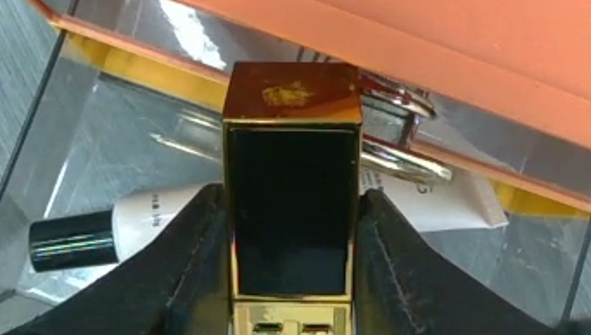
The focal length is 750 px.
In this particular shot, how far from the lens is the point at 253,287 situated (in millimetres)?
136

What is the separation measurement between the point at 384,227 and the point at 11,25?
26.6 cm

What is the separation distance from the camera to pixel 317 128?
0.403ft

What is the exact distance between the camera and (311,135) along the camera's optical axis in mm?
124

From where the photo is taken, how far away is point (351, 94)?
0.416 feet

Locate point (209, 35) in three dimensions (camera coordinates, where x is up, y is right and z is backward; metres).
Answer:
(0.027, -0.017, -0.150)

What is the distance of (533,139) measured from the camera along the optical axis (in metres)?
0.150

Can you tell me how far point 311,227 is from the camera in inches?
5.15

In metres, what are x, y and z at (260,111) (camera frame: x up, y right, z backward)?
(0.009, -0.006, -0.124)

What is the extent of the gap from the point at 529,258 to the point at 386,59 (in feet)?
0.829

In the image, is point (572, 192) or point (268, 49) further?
point (572, 192)

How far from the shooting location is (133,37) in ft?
0.571

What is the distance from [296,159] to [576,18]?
0.183 ft

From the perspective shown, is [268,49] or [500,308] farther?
[268,49]

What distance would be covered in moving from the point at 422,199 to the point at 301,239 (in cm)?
13.7

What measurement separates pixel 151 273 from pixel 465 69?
6.3 cm

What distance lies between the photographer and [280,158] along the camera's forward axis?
126mm

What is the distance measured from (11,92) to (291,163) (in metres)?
0.242

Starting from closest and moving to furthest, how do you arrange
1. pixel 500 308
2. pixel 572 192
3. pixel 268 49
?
pixel 500 308 → pixel 268 49 → pixel 572 192

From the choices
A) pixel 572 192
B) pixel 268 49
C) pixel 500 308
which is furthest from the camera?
pixel 572 192

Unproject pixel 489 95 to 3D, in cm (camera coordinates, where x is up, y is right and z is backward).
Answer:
(1.2, 3.3, -12.6)

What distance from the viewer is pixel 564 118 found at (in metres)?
0.127
